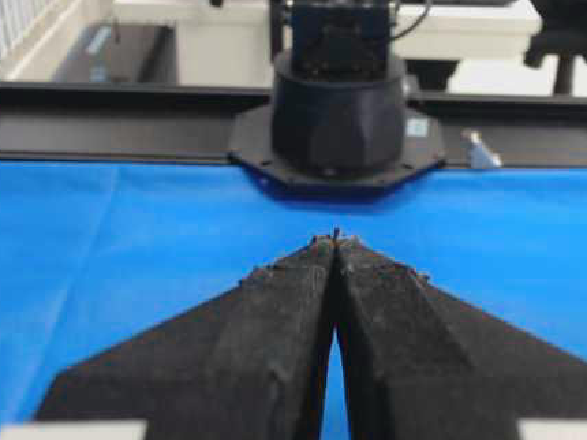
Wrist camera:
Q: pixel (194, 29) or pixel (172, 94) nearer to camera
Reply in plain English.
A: Pixel (172, 94) is closer to the camera.
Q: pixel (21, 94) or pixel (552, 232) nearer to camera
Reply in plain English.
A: Pixel (552, 232) is closer to the camera.
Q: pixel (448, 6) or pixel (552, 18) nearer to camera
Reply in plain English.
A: Pixel (448, 6) is closer to the camera.
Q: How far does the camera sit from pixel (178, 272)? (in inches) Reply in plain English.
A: Roughly 6.0in.
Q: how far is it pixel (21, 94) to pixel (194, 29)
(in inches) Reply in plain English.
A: Roughly 26.5in.
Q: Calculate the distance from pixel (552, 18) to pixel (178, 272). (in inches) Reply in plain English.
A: Looks like 85.7in.
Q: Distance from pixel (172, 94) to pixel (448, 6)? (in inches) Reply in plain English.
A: Estimated: 29.9in.
